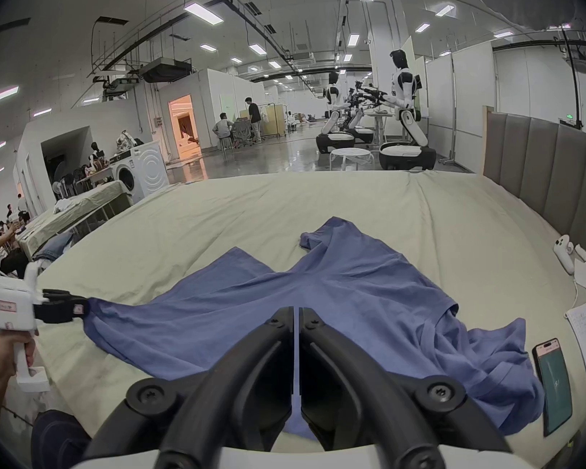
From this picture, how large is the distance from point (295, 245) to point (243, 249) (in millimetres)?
122

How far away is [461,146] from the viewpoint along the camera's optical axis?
7.202 feet

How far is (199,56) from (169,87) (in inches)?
66.06

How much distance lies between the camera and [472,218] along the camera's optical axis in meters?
0.449

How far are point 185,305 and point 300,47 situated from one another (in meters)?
9.111

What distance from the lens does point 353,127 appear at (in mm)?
4466

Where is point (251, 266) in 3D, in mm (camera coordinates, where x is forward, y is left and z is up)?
(407, 83, -66)

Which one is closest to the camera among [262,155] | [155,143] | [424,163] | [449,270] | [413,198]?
[449,270]

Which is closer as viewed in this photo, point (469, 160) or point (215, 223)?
point (215, 223)

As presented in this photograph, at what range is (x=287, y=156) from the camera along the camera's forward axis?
413.1 centimetres

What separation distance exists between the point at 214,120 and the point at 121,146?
503.5 cm

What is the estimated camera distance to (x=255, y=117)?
20.094 feet

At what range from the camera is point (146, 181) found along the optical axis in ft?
7.381

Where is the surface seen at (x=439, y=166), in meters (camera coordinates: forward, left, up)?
(2.493, -2.238, 1.012)

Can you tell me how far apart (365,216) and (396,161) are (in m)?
2.039

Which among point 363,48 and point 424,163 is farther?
point 363,48

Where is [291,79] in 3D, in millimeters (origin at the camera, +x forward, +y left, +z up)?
(6147, 67, 5667)

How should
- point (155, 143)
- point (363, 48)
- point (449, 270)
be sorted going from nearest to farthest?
point (449, 270) → point (155, 143) → point (363, 48)

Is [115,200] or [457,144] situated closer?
[115,200]

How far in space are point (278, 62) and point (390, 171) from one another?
8150 millimetres

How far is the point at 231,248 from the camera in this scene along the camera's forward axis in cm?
47.0

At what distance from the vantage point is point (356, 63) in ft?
18.878

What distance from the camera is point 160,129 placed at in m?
6.112
